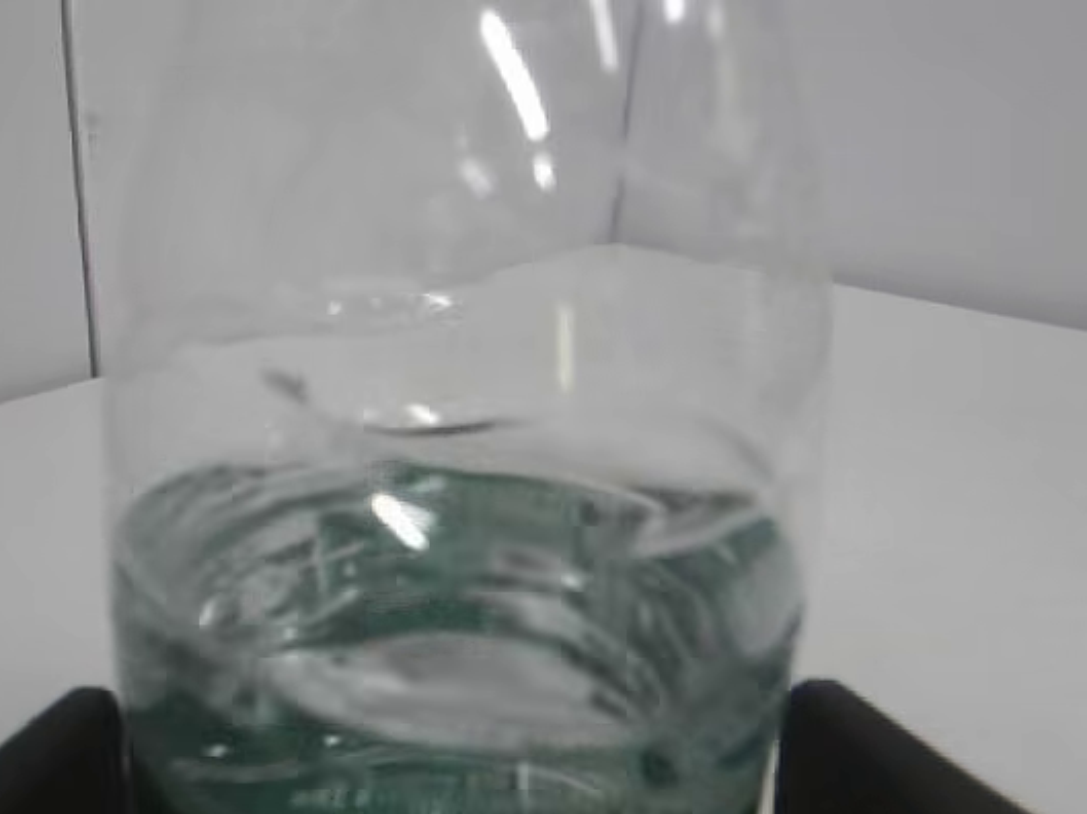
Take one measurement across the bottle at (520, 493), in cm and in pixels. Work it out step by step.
True size ≈ 21.6 cm
Edges: (111, 493), (806, 493)
Size in pixels = 806 - 111 = 695 px
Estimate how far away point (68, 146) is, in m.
0.362
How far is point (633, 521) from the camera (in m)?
0.302
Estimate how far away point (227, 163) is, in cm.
42.0
